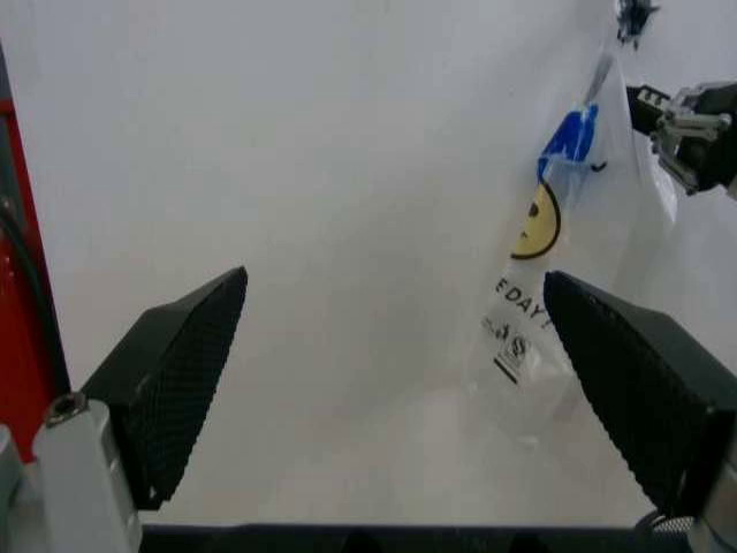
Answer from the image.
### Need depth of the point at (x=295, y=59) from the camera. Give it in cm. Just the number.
47.8

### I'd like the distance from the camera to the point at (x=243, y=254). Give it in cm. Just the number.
53.5

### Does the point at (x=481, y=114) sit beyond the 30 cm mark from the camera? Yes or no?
yes

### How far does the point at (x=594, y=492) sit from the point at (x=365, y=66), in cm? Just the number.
59.9

